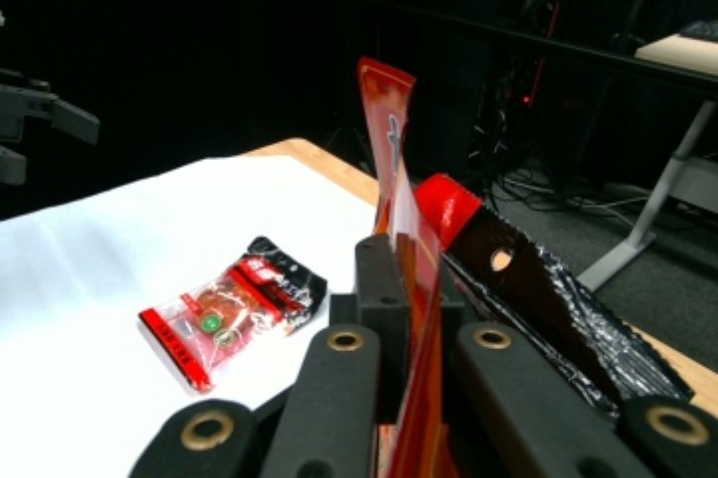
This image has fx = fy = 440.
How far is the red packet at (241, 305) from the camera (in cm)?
41.5
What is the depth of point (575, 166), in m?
1.575
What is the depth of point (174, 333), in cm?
38.1
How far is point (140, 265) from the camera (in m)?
0.465
